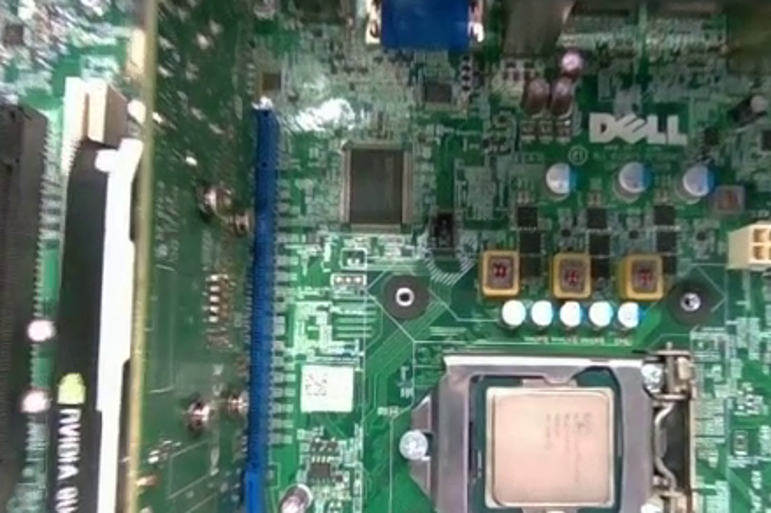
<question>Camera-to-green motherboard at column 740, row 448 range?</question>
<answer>181 mm</answer>
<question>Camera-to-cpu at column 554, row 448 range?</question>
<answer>175 mm</answer>
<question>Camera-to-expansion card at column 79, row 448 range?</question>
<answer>107 mm</answer>
